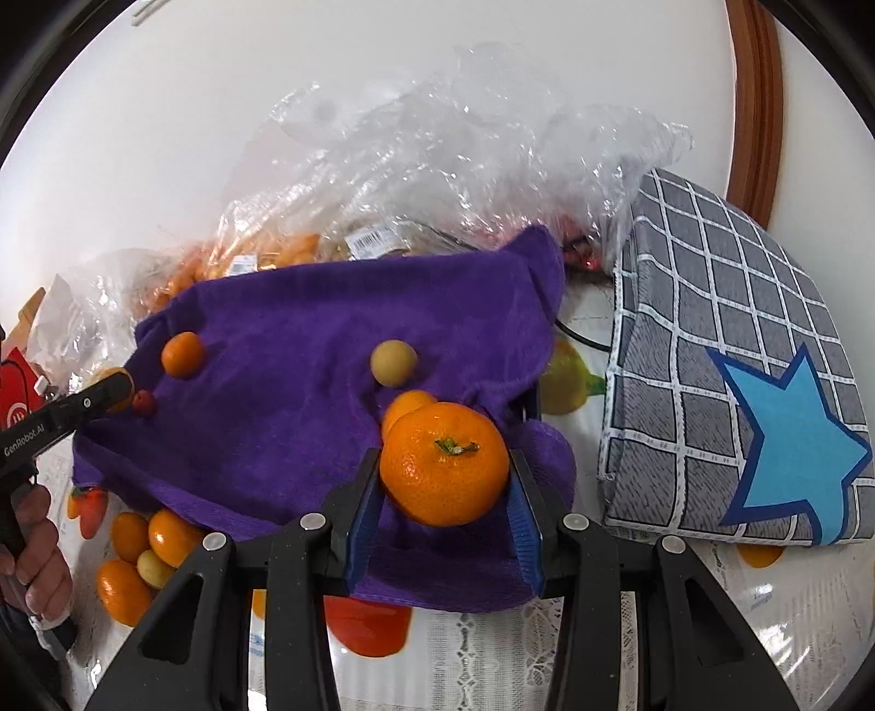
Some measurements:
Question: With fake shallow focus locked on the nearest part of the scene, which of the pale round fruit at pixel (392,362) or the stemmed mandarin at pixel (444,464) would look crisper?
Answer: the stemmed mandarin

Question: Under the convention that brightness falls off with distance from the lens in a depth image, which object shows up more dimly, the stemmed mandarin at pixel (444,464) or the pale round fruit at pixel (392,362)?
Answer: the pale round fruit

